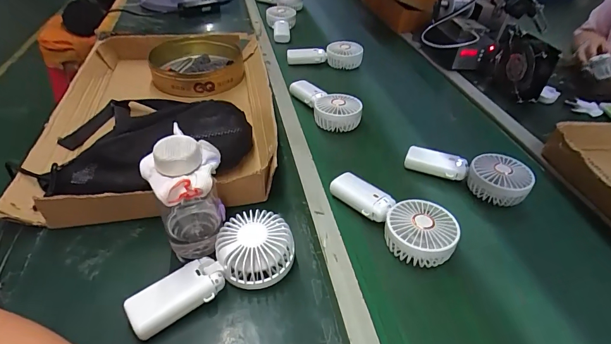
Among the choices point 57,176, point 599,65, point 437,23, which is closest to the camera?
point 57,176

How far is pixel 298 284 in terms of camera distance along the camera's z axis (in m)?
0.40

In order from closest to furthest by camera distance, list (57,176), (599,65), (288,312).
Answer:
(288,312) < (57,176) < (599,65)

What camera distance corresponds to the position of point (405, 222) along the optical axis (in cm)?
44.9

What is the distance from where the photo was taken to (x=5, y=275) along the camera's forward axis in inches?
15.41

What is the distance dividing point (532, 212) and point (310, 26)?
798 mm

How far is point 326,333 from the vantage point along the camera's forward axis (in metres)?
0.36

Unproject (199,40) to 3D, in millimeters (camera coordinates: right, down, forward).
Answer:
(-231, -286, 778)

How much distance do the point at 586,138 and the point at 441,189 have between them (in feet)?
0.90

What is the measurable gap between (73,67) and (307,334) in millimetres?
1285

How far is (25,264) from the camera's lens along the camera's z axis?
1.320ft

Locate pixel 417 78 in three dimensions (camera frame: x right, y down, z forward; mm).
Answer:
(225, -187, 714)

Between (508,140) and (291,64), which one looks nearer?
(508,140)

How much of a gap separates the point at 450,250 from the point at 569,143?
1.067ft

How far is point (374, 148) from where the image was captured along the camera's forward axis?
690 mm

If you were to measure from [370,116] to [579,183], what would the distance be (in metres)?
0.34

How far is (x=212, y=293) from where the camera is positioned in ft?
1.20

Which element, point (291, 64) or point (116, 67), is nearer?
point (116, 67)

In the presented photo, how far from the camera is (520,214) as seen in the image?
21.21 inches

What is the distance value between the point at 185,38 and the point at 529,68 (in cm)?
74.2

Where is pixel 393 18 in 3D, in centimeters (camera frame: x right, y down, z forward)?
(27.5, -47.9, 111.2)

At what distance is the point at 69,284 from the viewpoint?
38.4 centimetres

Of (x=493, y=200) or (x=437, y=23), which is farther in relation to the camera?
(x=437, y=23)
